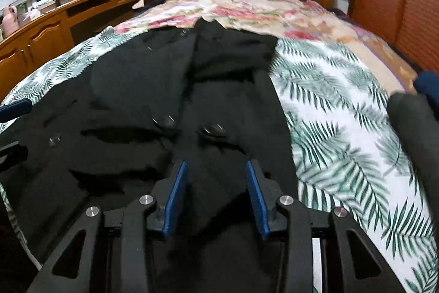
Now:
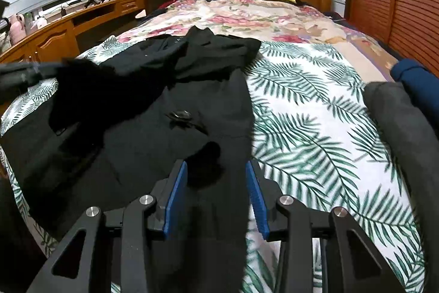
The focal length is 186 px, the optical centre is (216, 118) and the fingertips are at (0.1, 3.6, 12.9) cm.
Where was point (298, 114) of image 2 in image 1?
[328, 123]
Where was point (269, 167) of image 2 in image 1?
[309, 187]
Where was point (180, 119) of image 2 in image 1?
[212, 134]
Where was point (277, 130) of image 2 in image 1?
[311, 142]
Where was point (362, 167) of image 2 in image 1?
[390, 182]
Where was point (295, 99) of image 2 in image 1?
[322, 106]
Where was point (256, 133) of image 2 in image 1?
[292, 146]
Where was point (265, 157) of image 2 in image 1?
[305, 175]
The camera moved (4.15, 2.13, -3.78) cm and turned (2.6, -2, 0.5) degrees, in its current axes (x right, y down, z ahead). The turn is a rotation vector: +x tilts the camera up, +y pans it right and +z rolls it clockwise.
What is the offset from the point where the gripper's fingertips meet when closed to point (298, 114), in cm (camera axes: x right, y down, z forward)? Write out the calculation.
Same point in image 1: (328, 123)
Lens distortion: too large to triangulate
Depth: about 25.5 cm
Right of the camera: about 12.2 cm
Down from the camera: about -0.7 cm
From the fingertips = (right, down, depth) - fingertips = (12.2, -0.7, 25.5) - (0.1, 3.6, 12.9) = (12.1, -4.3, 12.6) cm
Is that point where the fingertips would close? no
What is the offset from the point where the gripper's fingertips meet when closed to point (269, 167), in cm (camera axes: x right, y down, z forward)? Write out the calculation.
Same point in image 1: (309, 187)
Lens distortion: too large to triangulate
Depth: about 18.5 cm
Right of the camera: about 5.6 cm
Down from the camera: about 5.2 cm
From the fingertips = (right, down, depth) - fingertips = (5.6, 5.2, 18.5) - (0.1, 3.6, 12.9) = (5.5, 1.6, 5.6) cm
Is that point where the fingertips would close? no
